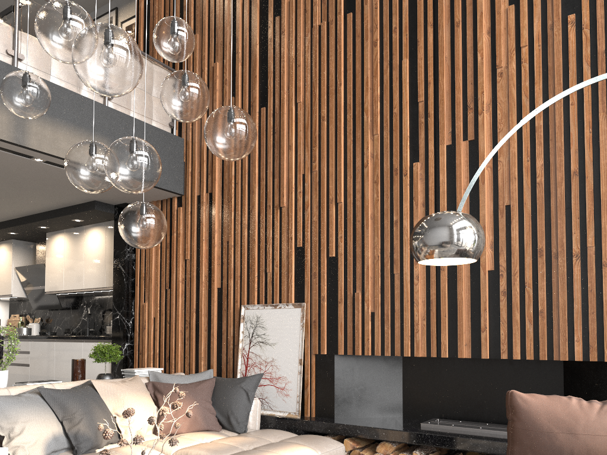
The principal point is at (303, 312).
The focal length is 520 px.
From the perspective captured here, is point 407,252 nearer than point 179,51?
No

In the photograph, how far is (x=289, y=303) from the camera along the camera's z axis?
4635mm

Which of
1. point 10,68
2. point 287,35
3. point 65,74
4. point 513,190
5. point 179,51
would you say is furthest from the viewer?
point 287,35

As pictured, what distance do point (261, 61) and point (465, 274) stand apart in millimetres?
2911

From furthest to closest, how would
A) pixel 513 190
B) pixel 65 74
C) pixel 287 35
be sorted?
1. pixel 287 35
2. pixel 65 74
3. pixel 513 190

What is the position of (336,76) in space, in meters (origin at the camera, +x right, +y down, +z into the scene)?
(0.29, -2.05, 4.51)

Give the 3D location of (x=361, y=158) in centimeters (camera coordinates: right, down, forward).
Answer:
(48, -129, 435)

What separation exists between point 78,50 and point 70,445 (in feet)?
8.57

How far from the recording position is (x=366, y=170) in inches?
169

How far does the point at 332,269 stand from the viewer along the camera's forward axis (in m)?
4.46

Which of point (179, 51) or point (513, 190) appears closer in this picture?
point (179, 51)

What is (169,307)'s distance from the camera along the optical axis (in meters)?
5.55

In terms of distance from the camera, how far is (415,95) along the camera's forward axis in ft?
13.5

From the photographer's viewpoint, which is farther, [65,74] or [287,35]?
[287,35]

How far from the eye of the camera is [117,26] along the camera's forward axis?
177 cm

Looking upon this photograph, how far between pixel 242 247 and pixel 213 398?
1489 millimetres

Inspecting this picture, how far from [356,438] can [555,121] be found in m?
2.76

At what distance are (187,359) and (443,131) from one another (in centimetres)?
326

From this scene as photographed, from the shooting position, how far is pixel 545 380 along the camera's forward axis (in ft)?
12.8

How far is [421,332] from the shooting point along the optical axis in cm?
399

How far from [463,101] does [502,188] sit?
2.50ft

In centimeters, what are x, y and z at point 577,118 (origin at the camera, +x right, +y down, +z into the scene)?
(183, -129, 346)

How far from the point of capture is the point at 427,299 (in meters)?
3.98
